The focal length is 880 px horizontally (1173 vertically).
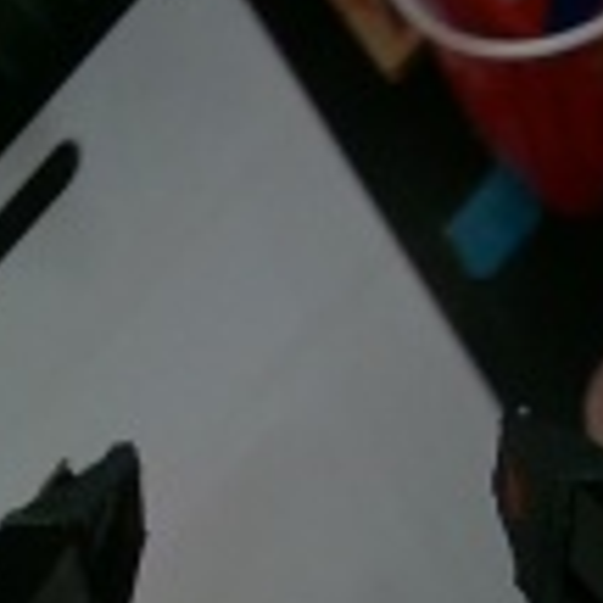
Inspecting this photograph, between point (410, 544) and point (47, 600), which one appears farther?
point (410, 544)

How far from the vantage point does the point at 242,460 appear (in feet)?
1.106

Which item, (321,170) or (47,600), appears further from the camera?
(321,170)

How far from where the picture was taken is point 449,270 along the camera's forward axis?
33.0 cm

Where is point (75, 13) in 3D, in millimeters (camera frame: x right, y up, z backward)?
(-119, 113, -463)

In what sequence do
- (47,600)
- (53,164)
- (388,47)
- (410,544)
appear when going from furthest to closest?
(53,164) → (388,47) → (410,544) → (47,600)

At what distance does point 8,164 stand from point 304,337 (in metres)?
0.193

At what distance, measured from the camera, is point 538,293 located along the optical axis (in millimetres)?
314

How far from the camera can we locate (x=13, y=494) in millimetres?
376

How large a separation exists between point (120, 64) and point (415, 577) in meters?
0.248

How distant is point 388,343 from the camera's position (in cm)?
33.0

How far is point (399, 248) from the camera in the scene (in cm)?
34.1

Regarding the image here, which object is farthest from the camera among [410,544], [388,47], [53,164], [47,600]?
[53,164]

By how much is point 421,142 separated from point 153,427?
138 millimetres

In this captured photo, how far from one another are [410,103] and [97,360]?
15.6 centimetres

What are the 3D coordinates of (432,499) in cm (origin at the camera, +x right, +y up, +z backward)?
(4.5, -5.2, -30.3)

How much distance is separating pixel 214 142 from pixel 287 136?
3.6 centimetres

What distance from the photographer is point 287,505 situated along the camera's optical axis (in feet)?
1.061

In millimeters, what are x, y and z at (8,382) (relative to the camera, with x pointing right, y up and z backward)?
(-135, -28, -398)

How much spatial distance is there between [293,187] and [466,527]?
13.4 centimetres

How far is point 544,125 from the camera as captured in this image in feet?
0.882

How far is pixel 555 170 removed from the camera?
0.289 meters

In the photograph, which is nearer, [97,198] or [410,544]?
[410,544]
